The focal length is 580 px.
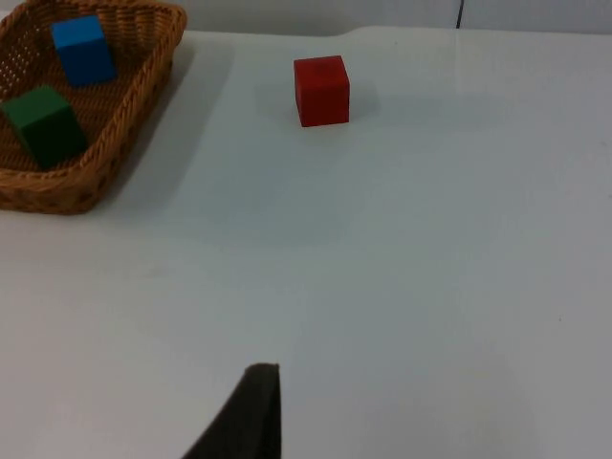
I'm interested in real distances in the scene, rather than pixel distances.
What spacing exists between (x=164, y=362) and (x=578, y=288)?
32.6cm

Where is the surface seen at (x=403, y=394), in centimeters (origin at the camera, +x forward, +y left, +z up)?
(41.2, -6.9, -10.5)

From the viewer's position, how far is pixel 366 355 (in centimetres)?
43.2

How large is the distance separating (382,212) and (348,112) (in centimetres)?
13.1

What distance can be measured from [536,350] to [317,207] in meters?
0.218

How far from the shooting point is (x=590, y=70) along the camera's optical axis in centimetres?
65.4

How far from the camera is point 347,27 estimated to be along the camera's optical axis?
72.9 cm

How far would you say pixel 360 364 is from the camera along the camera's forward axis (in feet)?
1.403

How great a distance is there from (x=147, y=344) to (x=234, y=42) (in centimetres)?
41.7

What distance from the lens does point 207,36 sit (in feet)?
2.353

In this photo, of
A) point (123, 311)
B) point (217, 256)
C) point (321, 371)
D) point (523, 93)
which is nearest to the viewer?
point (321, 371)

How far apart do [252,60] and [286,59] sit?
0.039 m

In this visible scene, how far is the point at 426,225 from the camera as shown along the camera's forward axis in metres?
0.513

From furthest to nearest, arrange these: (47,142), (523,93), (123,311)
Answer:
(523,93) > (47,142) > (123,311)

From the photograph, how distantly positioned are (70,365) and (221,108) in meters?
0.315

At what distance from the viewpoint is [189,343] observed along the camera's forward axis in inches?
17.45

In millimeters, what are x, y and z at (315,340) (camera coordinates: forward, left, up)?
(441, -8, -72)

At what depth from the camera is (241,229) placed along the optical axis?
516mm

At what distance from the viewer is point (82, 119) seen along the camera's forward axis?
0.603 meters

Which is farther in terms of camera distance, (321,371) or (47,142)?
(47,142)

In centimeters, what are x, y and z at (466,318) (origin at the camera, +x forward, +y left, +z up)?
(45.1, -12.4, -5.6)

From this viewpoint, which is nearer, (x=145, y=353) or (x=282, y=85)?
(x=145, y=353)
